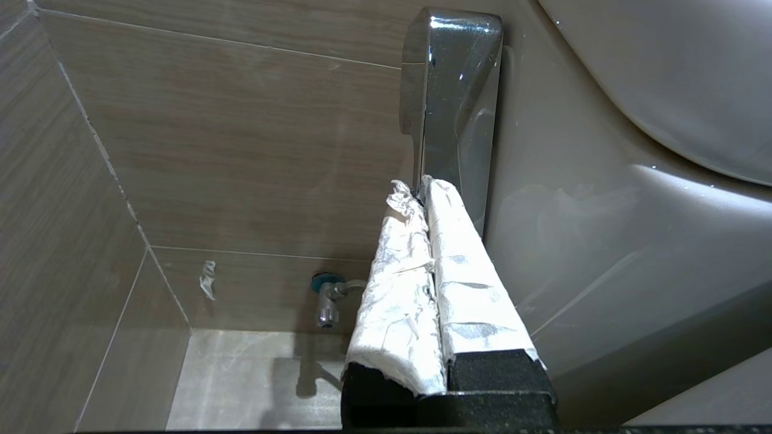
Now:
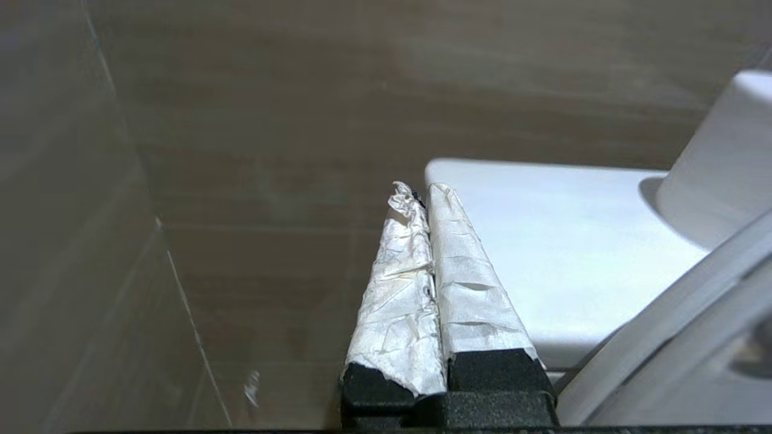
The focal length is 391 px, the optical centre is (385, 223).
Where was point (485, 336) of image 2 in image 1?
on the gripper
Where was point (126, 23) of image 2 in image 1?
out of view
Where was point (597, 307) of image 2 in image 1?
out of view
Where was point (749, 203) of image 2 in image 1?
out of view
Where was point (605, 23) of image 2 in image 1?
out of view
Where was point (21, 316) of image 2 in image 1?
out of view
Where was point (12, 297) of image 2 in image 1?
out of view
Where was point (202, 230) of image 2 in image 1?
out of view
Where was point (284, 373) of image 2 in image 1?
[244, 262]
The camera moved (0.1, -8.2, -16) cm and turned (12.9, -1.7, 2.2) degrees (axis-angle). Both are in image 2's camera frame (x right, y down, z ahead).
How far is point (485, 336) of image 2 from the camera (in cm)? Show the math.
In image 1: it moves with the camera, so can't triangulate
Depth by eye ≈ 7.9 cm
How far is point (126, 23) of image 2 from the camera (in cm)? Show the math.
In image 1: out of view, so can't triangulate
Depth by eye ≈ 29.8 cm
